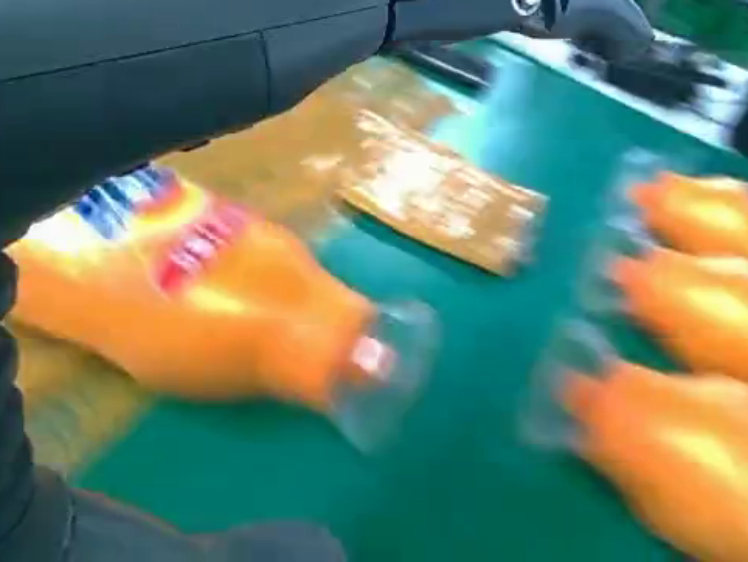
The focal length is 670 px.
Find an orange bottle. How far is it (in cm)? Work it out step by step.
Location: (169, 281)
Edges: (175, 394), (262, 219)
Apparent size = sqrt((262 - 175)^2 + (394 - 219)^2) = 195 px
Physical size: about 7.5 cm
Depth = focal length * physical size / apparent size = 670 * 7.5 / 195 = 25.8 cm
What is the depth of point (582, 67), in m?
0.793
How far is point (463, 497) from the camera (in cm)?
27.7
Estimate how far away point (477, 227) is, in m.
0.431
